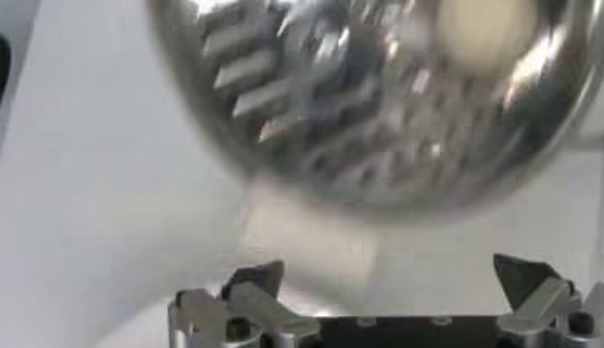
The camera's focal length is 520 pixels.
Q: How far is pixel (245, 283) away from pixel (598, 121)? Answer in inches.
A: 19.5 in.
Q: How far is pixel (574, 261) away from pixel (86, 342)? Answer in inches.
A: 18.7 in.
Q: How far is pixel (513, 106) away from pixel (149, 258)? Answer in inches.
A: 13.4 in.
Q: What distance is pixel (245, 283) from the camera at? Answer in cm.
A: 19.0 cm.
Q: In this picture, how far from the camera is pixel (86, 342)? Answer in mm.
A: 484 mm.
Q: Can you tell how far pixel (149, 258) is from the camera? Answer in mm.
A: 492 mm.
